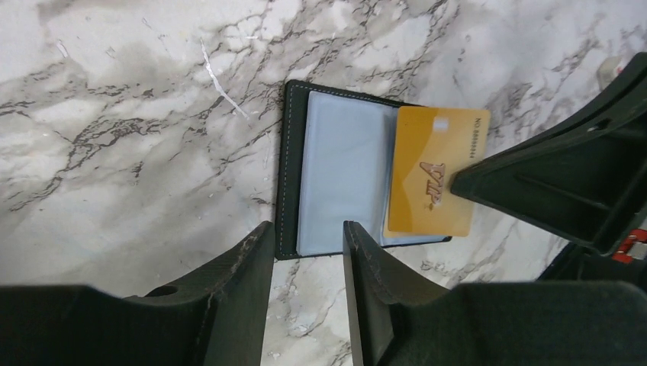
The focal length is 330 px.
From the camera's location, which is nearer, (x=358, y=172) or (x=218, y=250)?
(x=218, y=250)

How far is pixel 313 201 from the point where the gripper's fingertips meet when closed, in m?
0.054

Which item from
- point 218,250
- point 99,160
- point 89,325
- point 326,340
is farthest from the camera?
point 326,340

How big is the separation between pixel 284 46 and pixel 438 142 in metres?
0.109

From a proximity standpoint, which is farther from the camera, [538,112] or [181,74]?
[538,112]

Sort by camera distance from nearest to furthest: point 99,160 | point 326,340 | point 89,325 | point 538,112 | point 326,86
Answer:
point 89,325 < point 99,160 < point 326,86 < point 326,340 < point 538,112

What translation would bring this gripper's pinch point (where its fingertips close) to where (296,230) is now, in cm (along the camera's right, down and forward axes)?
(-1.1, 0.7, 4.8)

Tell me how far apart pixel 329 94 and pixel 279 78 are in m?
0.031

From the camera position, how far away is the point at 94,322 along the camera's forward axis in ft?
0.116

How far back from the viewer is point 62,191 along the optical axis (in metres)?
0.141

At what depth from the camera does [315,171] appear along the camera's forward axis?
7.90 inches

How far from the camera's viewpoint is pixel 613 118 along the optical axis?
16.2cm

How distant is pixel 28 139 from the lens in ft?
0.437

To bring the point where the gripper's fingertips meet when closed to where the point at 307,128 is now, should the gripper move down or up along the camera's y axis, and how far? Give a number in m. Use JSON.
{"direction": "up", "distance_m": 0.053}

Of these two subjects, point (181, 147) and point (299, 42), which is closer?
point (181, 147)

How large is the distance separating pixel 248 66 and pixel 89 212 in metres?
0.103

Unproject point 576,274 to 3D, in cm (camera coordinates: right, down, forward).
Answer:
(29.4, 10.3, 38.4)

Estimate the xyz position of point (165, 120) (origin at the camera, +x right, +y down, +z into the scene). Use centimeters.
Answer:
(-7.7, -3.2, 15.8)

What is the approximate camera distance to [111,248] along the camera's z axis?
15.3 cm

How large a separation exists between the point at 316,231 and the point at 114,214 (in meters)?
0.106

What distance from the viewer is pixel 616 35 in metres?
0.390

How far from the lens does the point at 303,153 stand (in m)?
0.193

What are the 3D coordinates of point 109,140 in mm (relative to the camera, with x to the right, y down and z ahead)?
(-98, -21, 147)

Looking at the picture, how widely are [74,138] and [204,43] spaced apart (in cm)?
7.3

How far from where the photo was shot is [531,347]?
0.030 metres

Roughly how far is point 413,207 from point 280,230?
0.293 ft

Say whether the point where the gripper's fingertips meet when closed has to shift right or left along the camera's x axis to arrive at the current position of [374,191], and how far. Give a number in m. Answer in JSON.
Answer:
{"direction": "right", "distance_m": 0.039}
